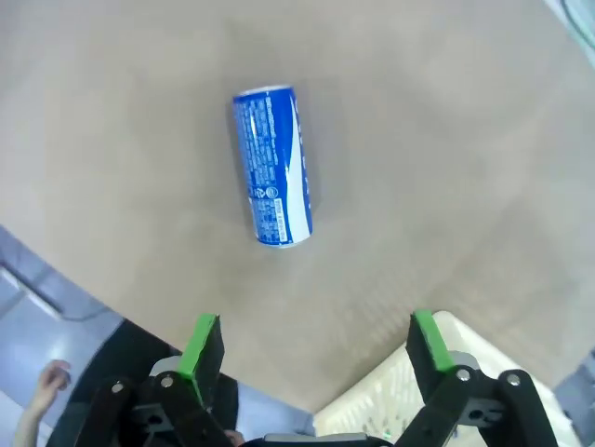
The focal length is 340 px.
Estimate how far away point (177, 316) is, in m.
0.374
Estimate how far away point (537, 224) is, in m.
0.324
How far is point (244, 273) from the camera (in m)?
0.349
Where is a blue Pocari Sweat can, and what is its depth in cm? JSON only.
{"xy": [267, 118], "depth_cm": 24.9}
